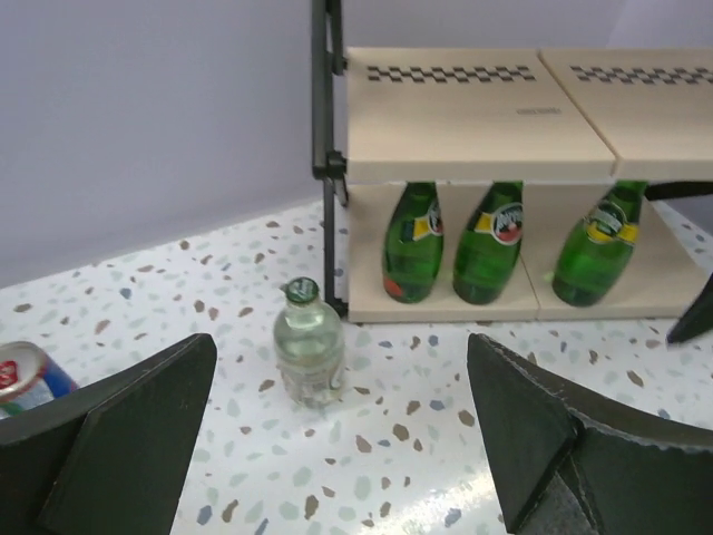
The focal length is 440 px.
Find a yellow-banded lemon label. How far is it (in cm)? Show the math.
Location: (607, 225)
Endpoints: (592, 210), (623, 241)
Apparent size = sqrt((623 - 592)^2 + (241 - 210)^2) = 44 px
Real size ≈ 4.3 cm
Depth = focal length * real size / apparent size = 440 * 4.3 / 44 = 43.0 cm
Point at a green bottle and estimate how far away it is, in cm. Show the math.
Location: (488, 245)
Endpoints: (462, 233), (519, 249)
Apparent size = sqrt((519 - 462)^2 + (249 - 233)^2) = 59 px
Real size ≈ 6.2 cm
Depth = focal length * real size / apparent size = 440 * 6.2 / 59 = 46.2 cm
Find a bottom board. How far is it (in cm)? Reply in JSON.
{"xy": [660, 283], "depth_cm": 54.7}
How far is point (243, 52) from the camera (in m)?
0.521
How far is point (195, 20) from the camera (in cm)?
47.8
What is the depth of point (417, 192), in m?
0.428
